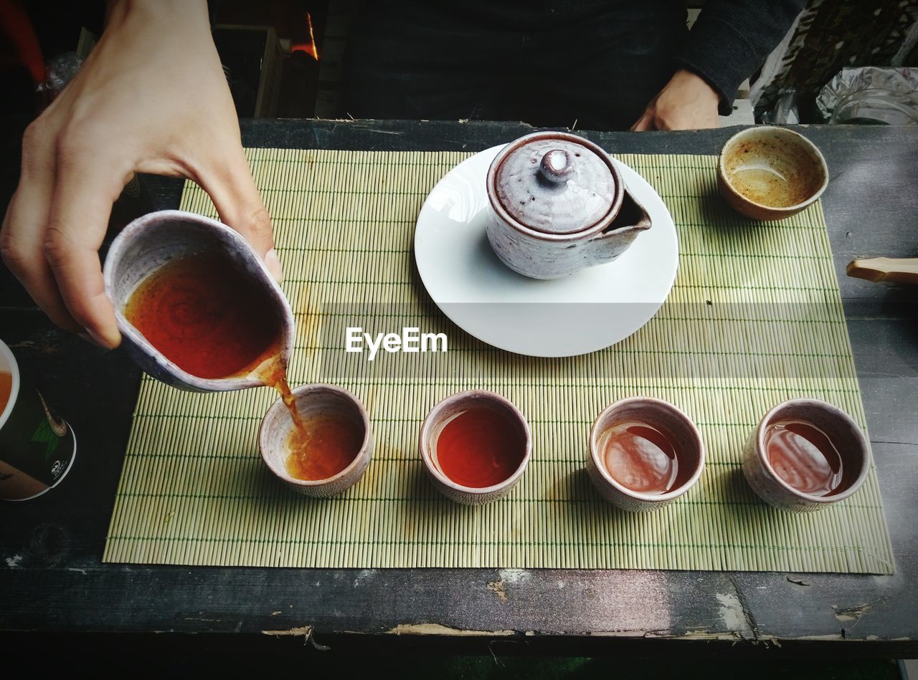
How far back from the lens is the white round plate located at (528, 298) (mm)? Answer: 457 mm
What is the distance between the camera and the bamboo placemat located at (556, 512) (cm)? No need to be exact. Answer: 43 cm
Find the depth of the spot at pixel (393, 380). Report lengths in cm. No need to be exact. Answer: 46 cm
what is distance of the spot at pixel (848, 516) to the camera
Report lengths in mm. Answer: 434 mm
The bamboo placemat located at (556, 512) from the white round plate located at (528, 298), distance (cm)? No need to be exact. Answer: 13 cm
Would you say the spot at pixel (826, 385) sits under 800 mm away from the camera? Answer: Yep
